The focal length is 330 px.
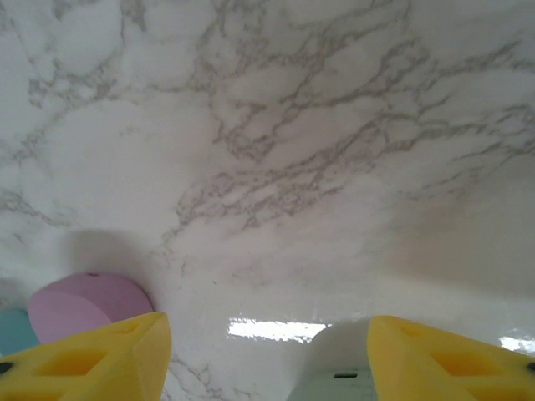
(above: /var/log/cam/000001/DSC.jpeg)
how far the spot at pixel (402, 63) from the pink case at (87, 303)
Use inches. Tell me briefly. 5.6 in
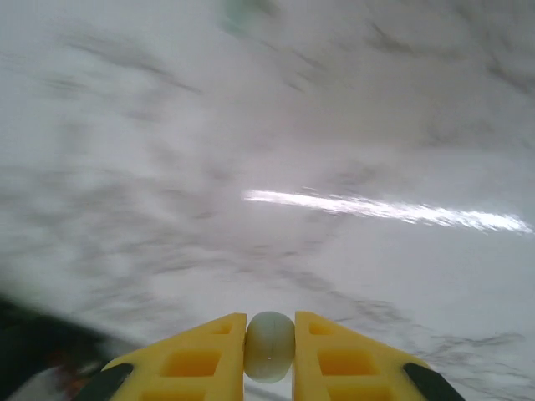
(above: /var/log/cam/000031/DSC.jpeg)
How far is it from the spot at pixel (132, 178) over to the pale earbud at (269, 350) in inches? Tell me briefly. About 6.3 in apart.
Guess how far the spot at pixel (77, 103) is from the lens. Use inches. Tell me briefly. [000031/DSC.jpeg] 7.8 in, roughly.
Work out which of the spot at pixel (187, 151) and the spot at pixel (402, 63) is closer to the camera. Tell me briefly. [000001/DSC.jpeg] It looks like the spot at pixel (402, 63) is nearer.
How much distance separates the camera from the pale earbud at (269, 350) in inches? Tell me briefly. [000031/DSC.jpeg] Depth: 3.3 in.
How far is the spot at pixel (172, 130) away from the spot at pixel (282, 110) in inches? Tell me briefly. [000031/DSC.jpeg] Around 2.6 in.
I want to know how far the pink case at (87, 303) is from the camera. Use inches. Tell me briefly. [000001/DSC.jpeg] 5.3 in, roughly.
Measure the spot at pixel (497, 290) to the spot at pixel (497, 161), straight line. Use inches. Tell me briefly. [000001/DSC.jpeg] I get 1.5 in.
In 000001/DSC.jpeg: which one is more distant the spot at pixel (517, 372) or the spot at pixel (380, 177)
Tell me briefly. I think the spot at pixel (380, 177).
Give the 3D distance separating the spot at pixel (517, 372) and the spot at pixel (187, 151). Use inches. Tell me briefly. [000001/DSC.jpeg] Roughly 4.4 in.
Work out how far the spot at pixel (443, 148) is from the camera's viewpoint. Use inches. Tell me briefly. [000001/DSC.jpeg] I'd estimate 3.6 in.
